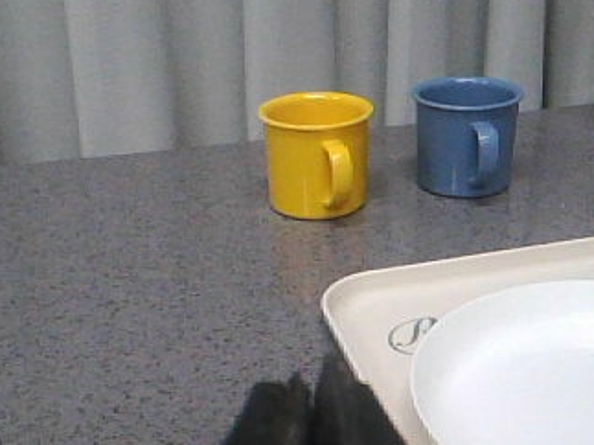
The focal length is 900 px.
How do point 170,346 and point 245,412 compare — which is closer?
point 245,412

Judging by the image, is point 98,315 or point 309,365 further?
point 98,315

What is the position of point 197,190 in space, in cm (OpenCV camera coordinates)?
(-7.3, -2.4, 66.9)

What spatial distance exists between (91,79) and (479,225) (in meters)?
0.336

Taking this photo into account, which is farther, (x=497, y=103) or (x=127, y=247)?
(x=497, y=103)

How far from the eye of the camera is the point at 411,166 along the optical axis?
69.7 cm

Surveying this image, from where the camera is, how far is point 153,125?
752 mm

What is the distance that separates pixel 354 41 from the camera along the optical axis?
0.781 meters

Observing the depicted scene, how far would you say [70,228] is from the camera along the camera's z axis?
2.017ft

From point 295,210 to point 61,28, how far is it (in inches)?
10.06

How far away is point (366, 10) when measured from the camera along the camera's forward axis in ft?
2.535

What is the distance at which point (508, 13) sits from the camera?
0.777 m

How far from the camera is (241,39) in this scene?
751 millimetres

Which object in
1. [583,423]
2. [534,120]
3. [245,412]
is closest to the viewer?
[245,412]

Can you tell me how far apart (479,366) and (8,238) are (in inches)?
13.23

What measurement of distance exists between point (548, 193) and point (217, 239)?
0.776 ft

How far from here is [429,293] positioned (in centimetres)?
50.2

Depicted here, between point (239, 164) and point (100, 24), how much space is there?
0.500 ft

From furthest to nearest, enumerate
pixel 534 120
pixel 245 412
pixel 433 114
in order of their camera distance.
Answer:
pixel 534 120 → pixel 433 114 → pixel 245 412

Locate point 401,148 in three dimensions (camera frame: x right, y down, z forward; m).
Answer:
(0.086, -0.061, 0.739)

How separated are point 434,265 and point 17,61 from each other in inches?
15.64

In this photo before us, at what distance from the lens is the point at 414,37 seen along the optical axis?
0.763 meters

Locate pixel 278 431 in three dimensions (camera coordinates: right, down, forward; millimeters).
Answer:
(-2, 24, 104)
